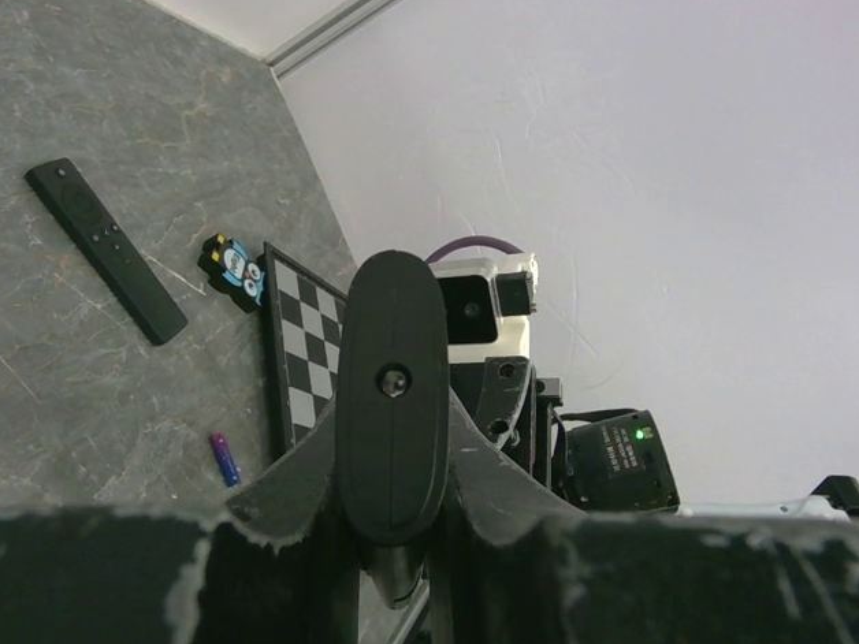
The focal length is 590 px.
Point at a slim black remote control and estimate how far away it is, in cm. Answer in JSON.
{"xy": [69, 198], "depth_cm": 41.8}
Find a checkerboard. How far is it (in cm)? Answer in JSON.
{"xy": [307, 304], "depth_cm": 63.6}
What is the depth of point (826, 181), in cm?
68.1
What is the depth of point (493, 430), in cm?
26.3
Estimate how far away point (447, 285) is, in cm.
31.7
